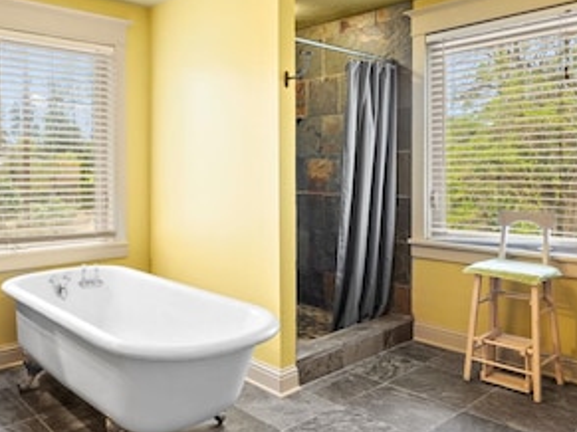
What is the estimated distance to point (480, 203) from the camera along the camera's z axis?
3714 millimetres

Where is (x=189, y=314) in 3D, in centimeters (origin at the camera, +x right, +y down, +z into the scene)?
(-56, 52, 285)

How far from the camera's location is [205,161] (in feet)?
11.0

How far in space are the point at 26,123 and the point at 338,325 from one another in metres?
2.48

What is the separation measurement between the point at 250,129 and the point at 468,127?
4.94ft

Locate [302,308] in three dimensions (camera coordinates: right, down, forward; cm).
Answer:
(6, 72, 444)

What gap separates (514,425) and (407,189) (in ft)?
5.42

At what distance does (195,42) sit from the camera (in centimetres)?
336

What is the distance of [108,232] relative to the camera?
3600mm

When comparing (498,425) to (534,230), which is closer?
(498,425)

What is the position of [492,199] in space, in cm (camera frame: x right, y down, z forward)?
(123, -13, 366)

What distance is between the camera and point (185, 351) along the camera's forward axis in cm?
205

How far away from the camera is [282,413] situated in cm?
281

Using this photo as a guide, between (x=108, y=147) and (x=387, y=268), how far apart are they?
2.17m

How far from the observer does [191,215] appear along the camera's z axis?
11.5 ft

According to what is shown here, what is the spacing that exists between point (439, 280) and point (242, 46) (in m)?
2.08

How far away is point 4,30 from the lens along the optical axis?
2923mm

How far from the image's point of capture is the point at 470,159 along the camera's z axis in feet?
12.2

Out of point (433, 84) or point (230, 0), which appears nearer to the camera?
point (230, 0)

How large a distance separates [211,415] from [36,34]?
2483 millimetres
